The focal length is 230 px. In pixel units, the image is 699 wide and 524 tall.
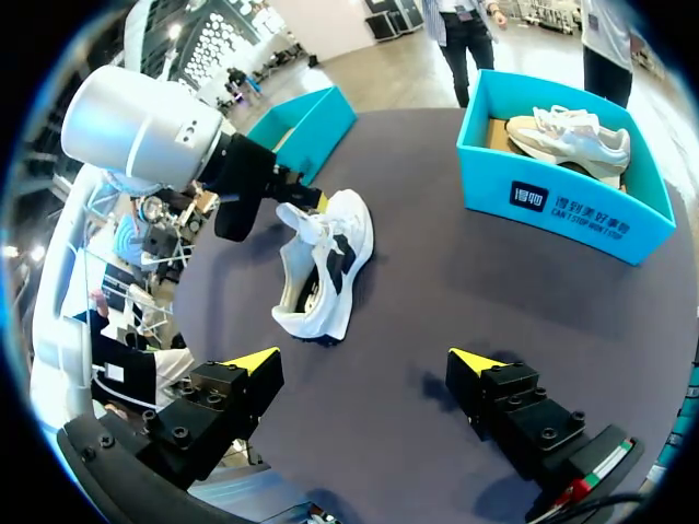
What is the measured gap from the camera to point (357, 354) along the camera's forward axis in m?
0.355

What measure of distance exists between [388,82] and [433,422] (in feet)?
10.809

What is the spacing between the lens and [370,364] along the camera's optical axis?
339 millimetres

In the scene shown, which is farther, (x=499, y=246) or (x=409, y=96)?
(x=409, y=96)

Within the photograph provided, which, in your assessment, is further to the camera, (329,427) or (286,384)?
(286,384)

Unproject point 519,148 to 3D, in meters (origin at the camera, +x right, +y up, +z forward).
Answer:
(0.343, 0.241, 0.336)

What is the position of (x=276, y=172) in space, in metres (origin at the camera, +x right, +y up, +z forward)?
(-0.088, 0.106, 0.249)

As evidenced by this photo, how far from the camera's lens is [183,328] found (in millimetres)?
699

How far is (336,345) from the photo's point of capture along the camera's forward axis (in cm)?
38.0

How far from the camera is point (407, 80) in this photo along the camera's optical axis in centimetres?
215.5

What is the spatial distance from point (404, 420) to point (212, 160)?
414mm

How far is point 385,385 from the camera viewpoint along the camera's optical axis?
0.313m

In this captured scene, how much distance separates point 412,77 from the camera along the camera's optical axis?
2.148 metres

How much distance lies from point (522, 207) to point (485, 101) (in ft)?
0.888

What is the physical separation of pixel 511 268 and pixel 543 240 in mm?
81

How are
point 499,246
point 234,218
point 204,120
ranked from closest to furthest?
point 204,120 → point 234,218 → point 499,246

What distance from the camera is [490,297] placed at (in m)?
0.289
